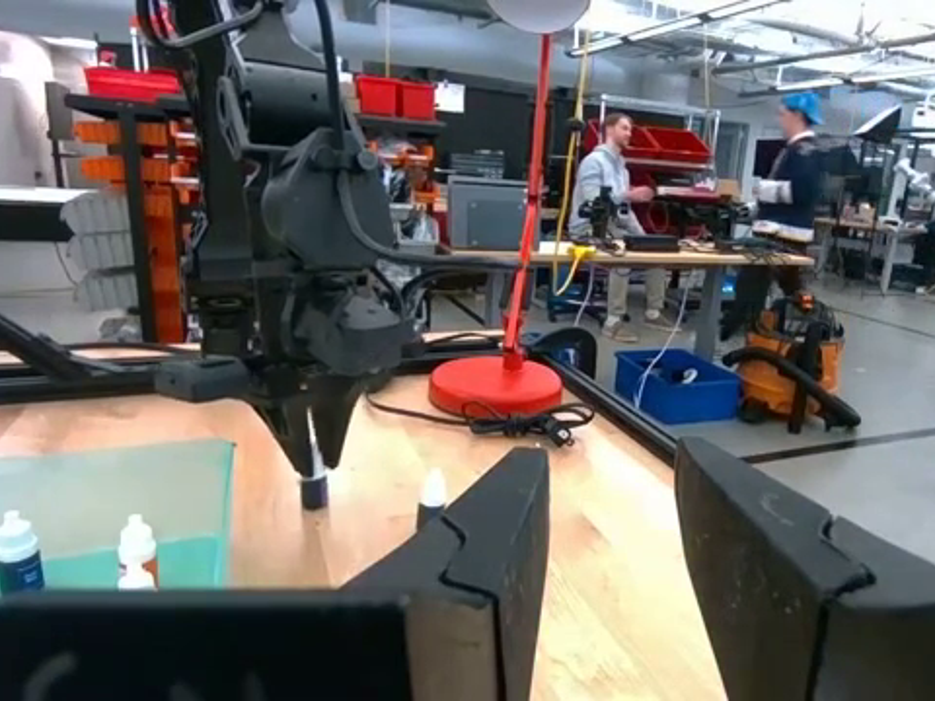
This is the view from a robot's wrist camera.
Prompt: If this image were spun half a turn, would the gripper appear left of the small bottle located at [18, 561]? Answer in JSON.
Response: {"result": "yes"}

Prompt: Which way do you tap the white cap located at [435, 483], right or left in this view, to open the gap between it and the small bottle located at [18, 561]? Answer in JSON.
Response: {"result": "right"}

